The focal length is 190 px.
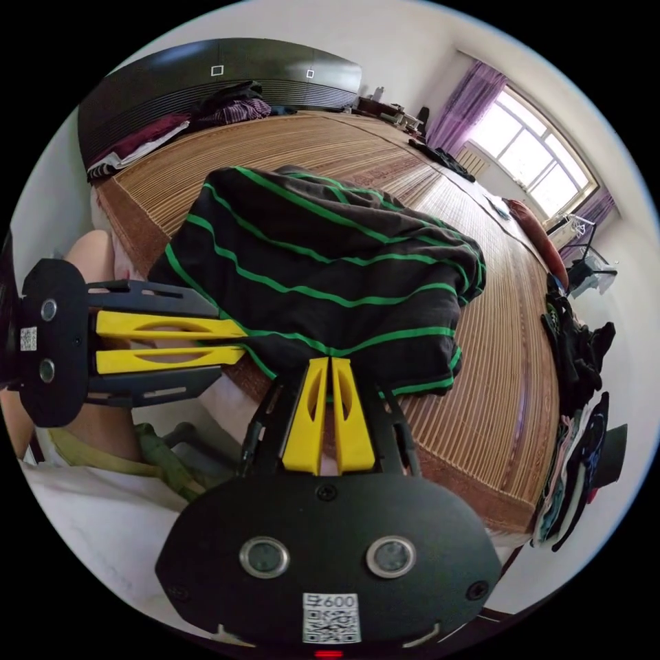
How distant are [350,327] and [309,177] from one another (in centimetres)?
22.2

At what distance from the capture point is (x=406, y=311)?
0.214 meters

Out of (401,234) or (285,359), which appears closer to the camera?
(285,359)

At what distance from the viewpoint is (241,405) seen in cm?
17.9

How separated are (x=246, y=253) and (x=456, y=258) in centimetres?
29.7

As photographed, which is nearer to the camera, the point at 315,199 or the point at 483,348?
the point at 315,199

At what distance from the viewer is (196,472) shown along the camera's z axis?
0.301 m

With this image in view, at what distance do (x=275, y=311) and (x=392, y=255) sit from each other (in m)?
0.165

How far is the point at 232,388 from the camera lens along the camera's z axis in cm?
18.1

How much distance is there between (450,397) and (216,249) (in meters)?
0.353

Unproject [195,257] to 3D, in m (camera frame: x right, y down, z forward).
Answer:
(-0.147, -0.088, 0.179)

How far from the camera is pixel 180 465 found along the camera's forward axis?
278 millimetres

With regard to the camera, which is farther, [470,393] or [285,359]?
[470,393]

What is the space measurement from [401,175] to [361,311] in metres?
0.569

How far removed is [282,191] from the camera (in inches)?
7.46

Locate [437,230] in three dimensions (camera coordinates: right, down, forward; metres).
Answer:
(0.174, -0.163, 0.247)

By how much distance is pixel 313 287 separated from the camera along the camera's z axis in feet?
0.744

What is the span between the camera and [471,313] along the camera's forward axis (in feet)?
0.989

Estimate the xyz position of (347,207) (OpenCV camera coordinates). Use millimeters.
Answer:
(28, -163, 215)

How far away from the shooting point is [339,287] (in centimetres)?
23.4

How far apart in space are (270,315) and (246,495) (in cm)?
18.1
